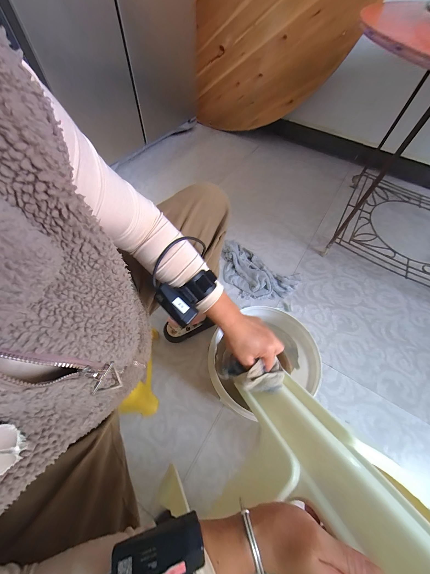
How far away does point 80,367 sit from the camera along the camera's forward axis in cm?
17.4

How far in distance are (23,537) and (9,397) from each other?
0.214 m

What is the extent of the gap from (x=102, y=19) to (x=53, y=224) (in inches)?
47.86

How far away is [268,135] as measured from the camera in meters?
1.392

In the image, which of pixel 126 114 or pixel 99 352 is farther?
pixel 126 114

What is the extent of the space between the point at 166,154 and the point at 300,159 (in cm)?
81.6

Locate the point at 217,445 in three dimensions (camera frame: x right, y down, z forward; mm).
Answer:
(6, 439, 605)

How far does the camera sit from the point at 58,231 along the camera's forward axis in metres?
0.158

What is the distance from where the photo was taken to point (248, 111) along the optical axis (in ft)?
4.401

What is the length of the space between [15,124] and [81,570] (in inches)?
12.86

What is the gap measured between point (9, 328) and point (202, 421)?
62.3 cm

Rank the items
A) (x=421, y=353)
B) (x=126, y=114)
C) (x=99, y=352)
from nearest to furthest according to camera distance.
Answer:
(x=99, y=352)
(x=421, y=353)
(x=126, y=114)

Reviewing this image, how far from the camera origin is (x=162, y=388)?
0.684 meters

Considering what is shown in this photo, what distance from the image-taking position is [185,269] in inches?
13.24

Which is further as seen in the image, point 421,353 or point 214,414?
point 421,353

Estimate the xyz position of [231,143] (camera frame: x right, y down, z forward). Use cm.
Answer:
(10.4, -92.8, 141.1)

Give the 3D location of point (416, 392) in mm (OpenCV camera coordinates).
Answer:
(641, 336, 696)

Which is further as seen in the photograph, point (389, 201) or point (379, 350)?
point (389, 201)

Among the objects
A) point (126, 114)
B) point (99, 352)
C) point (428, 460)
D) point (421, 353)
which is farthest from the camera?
point (126, 114)

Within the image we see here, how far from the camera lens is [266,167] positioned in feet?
4.210

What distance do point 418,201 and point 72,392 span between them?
1537mm

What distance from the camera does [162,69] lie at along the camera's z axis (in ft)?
4.252

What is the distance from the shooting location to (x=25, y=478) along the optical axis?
0.154 metres
